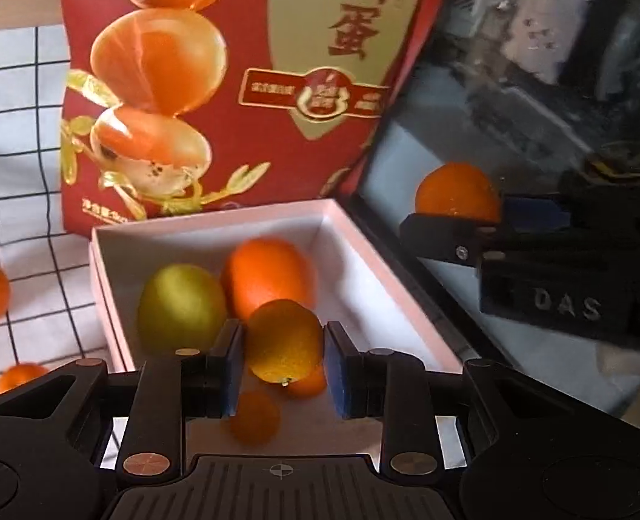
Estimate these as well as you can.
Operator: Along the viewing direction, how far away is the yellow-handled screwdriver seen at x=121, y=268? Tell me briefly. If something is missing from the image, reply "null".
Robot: null
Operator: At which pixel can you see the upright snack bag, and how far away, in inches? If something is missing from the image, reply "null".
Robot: x=254, y=24, 9.6 inches
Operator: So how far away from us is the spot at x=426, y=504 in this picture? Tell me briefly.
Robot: It's 2.2 inches away.
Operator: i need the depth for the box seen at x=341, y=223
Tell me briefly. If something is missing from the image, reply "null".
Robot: Around 14.5 inches.
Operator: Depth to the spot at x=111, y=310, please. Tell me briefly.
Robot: The camera is 9.2 inches from the spot at x=111, y=310.
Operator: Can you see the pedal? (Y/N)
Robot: N
